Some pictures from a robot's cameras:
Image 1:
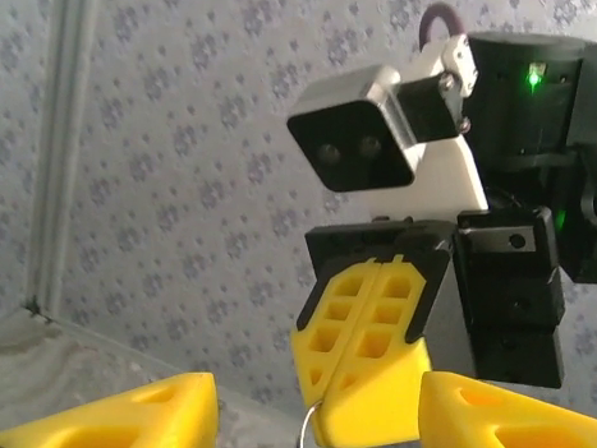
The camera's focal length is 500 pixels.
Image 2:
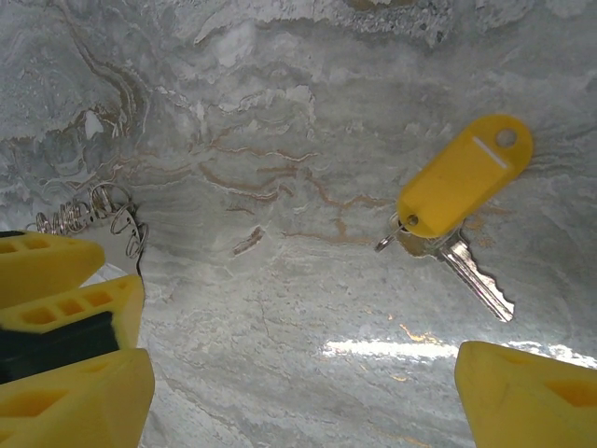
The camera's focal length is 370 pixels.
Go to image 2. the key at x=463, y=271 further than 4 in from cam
Yes
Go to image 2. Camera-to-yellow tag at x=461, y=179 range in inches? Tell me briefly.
Looks like 4.7 in.
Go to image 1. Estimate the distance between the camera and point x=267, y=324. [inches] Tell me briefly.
32.0 in from the camera.
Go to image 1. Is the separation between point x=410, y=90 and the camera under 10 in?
Yes
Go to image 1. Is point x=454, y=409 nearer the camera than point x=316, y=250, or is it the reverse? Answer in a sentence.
It looks like point x=454, y=409 is nearer.
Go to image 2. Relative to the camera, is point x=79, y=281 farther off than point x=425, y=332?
Yes
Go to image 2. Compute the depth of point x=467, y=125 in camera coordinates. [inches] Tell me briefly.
Depth: 4.7 in.
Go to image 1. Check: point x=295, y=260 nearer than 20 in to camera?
No
